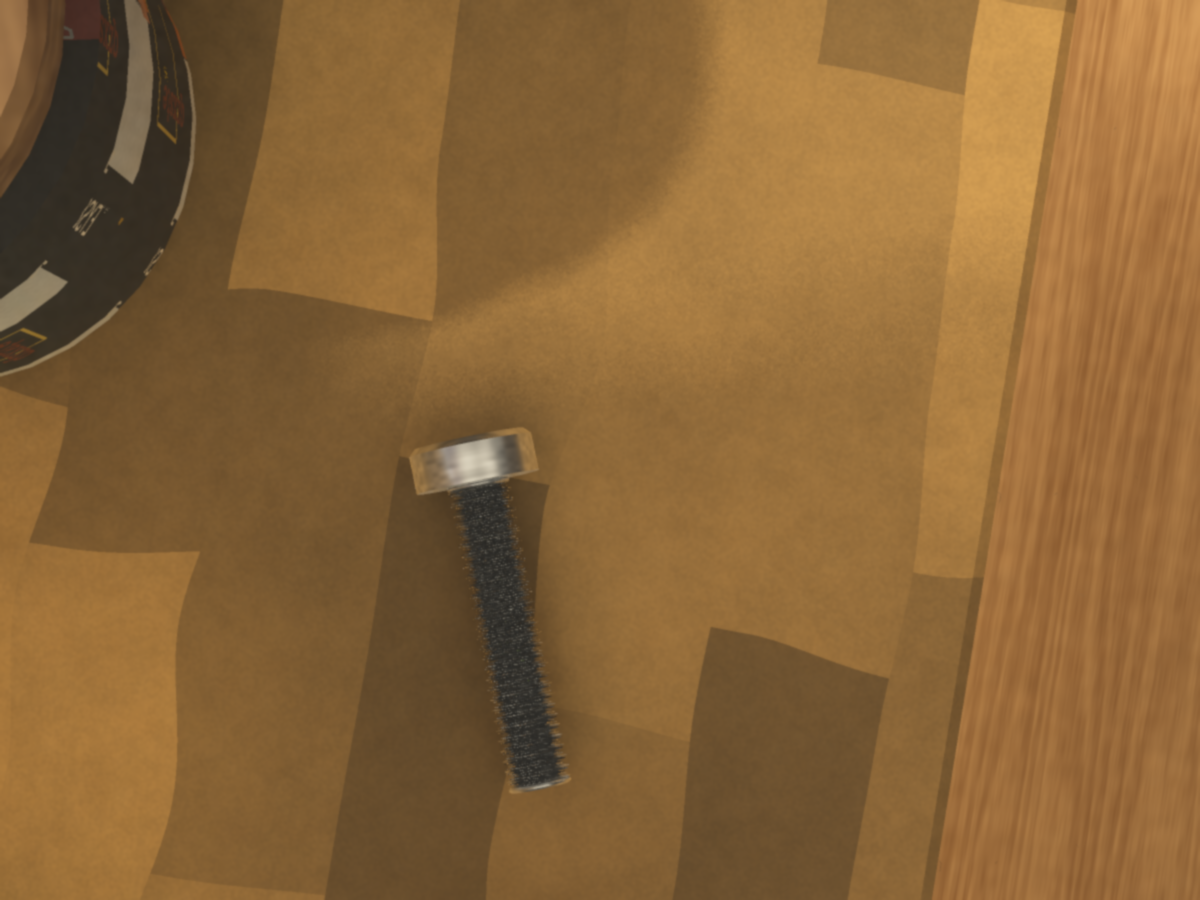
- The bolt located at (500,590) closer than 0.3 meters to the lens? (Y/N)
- N
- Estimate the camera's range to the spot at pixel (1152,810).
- The camera is 1.418 meters from the spot at pixel (1152,810).
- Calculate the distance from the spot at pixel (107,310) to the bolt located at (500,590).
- Around 0.074 meters.
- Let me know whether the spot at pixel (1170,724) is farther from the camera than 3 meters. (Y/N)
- N
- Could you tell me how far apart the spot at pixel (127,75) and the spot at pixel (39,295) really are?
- Best guess: 0.035 meters.
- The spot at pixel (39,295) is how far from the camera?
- About 0.416 meters from the camera.
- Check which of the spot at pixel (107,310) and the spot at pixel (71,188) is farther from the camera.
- Probably the spot at pixel (107,310).
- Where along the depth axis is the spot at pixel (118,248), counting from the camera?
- The depth is 0.436 meters.
